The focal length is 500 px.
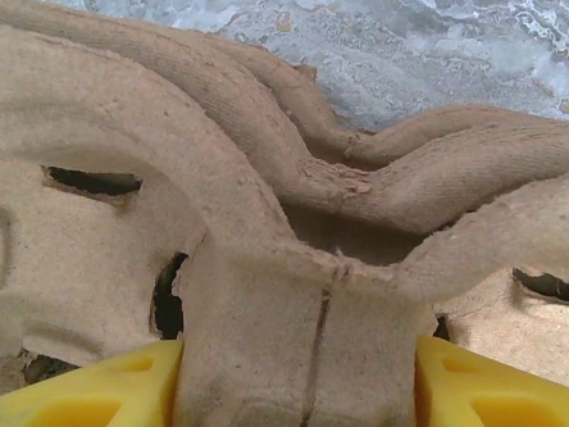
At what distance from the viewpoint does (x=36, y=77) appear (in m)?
0.070

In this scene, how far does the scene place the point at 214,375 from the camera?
6.7 cm

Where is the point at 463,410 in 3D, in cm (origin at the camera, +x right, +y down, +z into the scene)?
(2.3, 2.6, 6.6)

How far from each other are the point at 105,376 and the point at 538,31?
20.2 centimetres

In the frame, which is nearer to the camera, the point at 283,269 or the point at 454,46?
the point at 283,269

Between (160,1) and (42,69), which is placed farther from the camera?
(160,1)

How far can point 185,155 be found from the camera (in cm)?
6.9

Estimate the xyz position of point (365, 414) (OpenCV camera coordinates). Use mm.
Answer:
(10, 25, 65)

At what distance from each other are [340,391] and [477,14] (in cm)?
18.6

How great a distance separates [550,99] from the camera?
0.657 ft

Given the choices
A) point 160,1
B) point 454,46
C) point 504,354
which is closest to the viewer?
point 504,354

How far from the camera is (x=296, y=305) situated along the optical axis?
0.068 meters

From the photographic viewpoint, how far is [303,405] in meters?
0.065

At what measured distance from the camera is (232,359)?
6.7cm

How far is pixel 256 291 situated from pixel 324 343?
0.037ft

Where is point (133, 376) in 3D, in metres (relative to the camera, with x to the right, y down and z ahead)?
(-0.023, 0.024, 0.077)

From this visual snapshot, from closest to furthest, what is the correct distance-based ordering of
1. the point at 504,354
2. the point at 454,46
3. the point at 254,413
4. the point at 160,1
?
the point at 254,413
the point at 504,354
the point at 454,46
the point at 160,1

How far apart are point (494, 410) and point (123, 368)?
2.17 inches

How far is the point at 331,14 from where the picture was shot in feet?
0.705

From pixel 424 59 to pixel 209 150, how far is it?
0.167m

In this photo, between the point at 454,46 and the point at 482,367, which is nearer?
the point at 482,367

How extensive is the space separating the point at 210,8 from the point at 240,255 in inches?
7.47

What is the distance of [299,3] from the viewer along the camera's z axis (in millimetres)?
217
